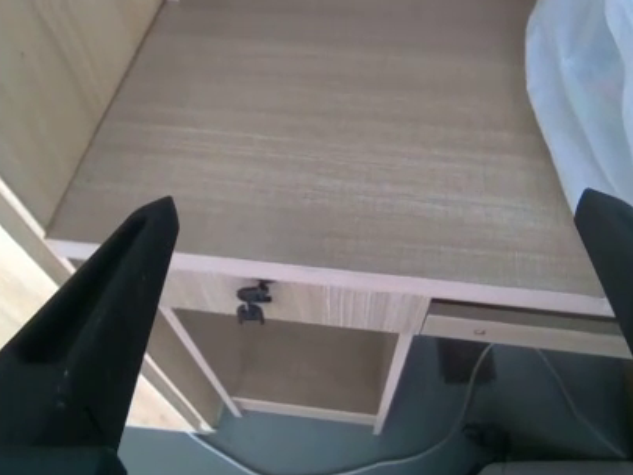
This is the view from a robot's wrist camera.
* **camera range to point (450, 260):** 39.5 cm.
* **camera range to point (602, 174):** 37.8 cm.
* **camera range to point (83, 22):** 43.5 cm.
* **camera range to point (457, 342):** 108.8 cm.
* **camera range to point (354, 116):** 48.0 cm.
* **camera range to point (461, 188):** 43.4 cm.
